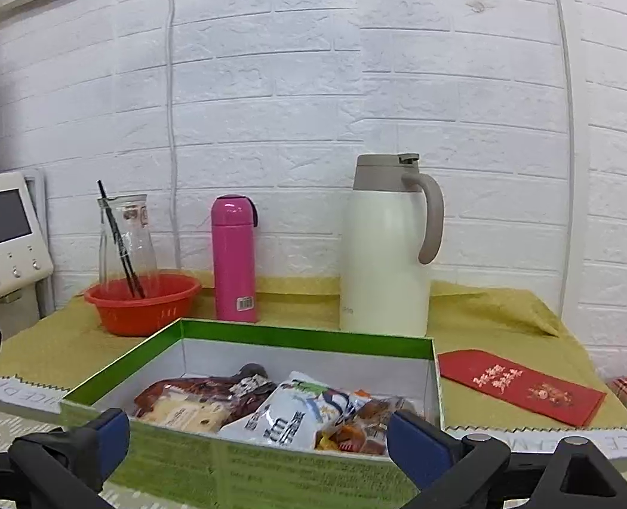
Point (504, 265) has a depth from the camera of 0.684m.
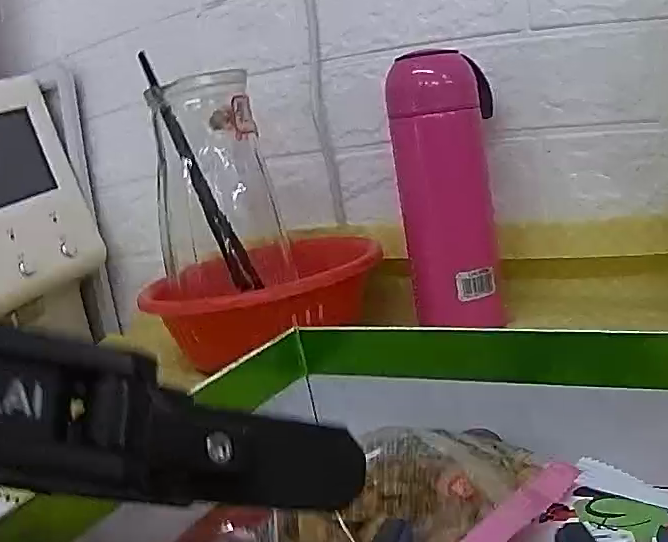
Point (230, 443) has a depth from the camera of 0.122m.
